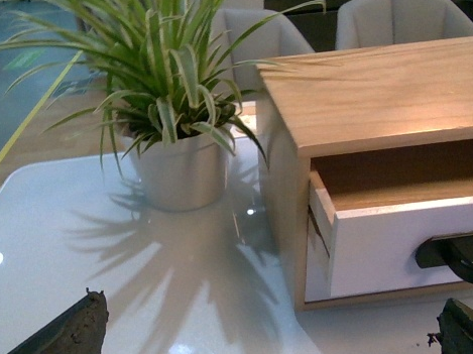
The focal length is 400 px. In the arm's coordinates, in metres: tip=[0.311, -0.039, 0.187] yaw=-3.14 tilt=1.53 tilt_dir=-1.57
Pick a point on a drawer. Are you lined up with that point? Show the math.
Drawer: at (416, 244)
Where the gripper would land, going straight down: below the picture
Offset right in the picture: about 0.114 m
Offset up in the picture: about 0.164 m
Picture right, in the arm's axes = (cos(yaw), sin(yaw)) = (cos(-3.14), sin(-3.14)) = (-1.000, -0.002)
Picture up, in the arm's axes = (-sin(yaw), cos(yaw)) = (0.002, -1.000)
Move = offset right * picture right + offset up * picture up = 0.114 * (-1.000, -0.002) + 0.164 * (0.002, -1.000) = (-0.114, -0.164) m
New position = tip + move = (0.311, -0.039) + (-0.114, -0.164) = (0.197, -0.203) m
Length of the move = sqrt((-0.114)^2 + (-0.164)^2) = 0.200 m
Lined up (within 0.02 m)? 0.200 >= 0.02, so no
